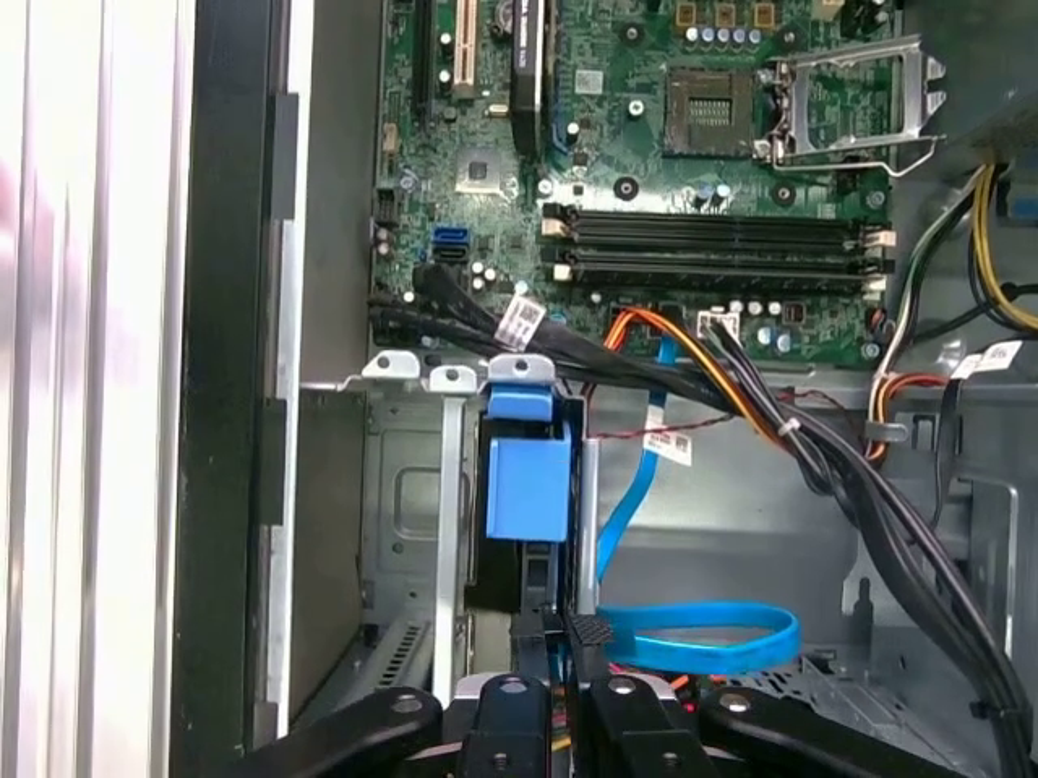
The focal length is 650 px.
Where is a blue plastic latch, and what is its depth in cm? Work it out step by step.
Position in the image: (527, 478)
Edges: (526, 541), (531, 440)
Span in the image = √((531 - 526)² + (541 - 440)²) = 101 px
True span ≈ 2.6 cm
Distance from the camera = focal length × true span / span in the image = 650 × 2.6 / 101 = 16.7 cm
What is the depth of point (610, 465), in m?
0.323
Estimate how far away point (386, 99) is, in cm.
31.0
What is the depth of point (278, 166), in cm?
15.8
